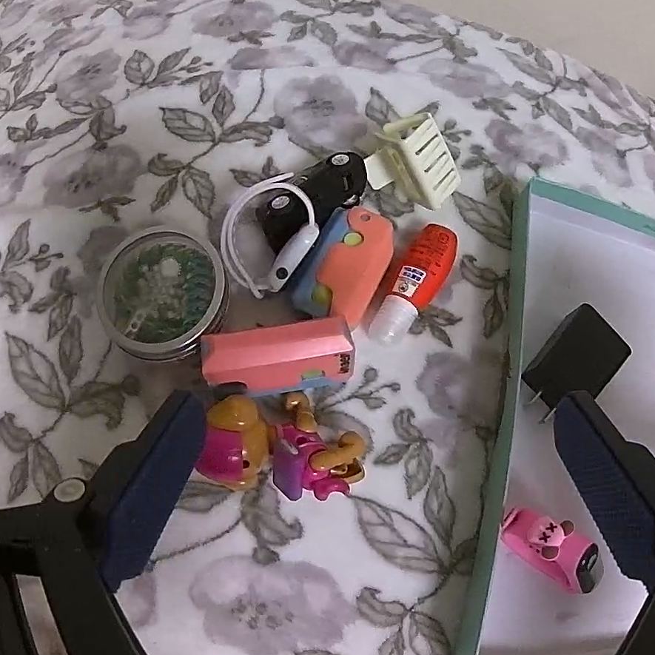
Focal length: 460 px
Question: Which is the more faraway one, the teal-rimmed box at (541,194) or the orange-capped glue tube at (422,271)? Return JSON.
Answer: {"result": "teal-rimmed box"}

Question: Next: overall length of the orange-capped glue tube at (422,271). In centimeters, please. Return JSON.
Answer: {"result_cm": 7.6}

Question: Set the gripper width for the orange-capped glue tube at (422,271): how wide is it? In centimeters, please. Return JSON.
Answer: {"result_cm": 2.6}

Question: Estimate the camera's range to the floral cloth at (44,117). In centimeters, please. Return JSON.
Answer: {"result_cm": 27.4}

Question: Length of the straight line joining the floral cloth at (44,117) and the orange-capped glue tube at (422,271)? In centimeters, please. Return JSON.
Answer: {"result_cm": 31.4}

